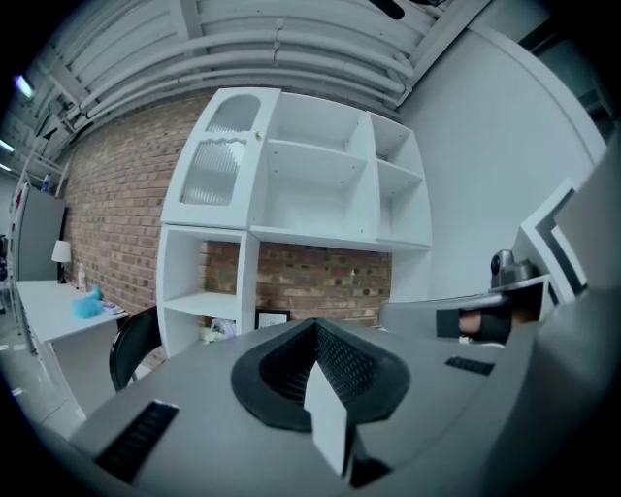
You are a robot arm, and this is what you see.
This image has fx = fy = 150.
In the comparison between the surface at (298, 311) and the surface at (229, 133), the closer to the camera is the surface at (229, 133).
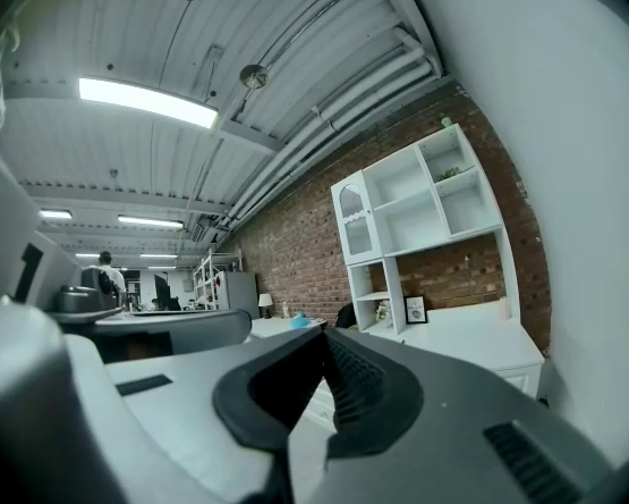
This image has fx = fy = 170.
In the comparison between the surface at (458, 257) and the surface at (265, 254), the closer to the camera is the surface at (458, 257).
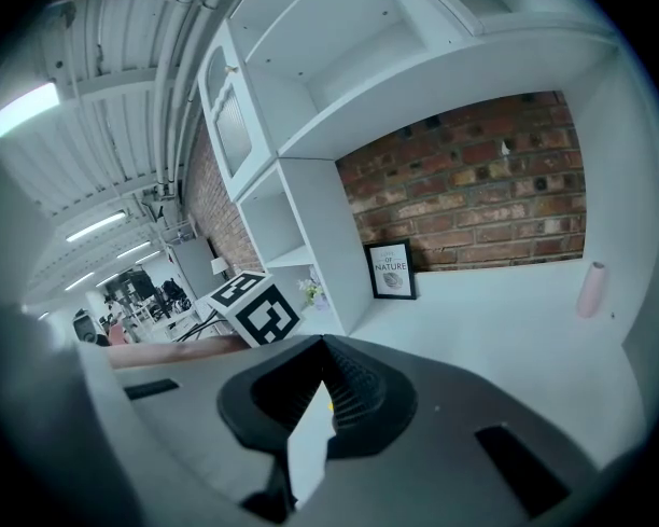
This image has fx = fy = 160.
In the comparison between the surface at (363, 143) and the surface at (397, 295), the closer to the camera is the surface at (363, 143).
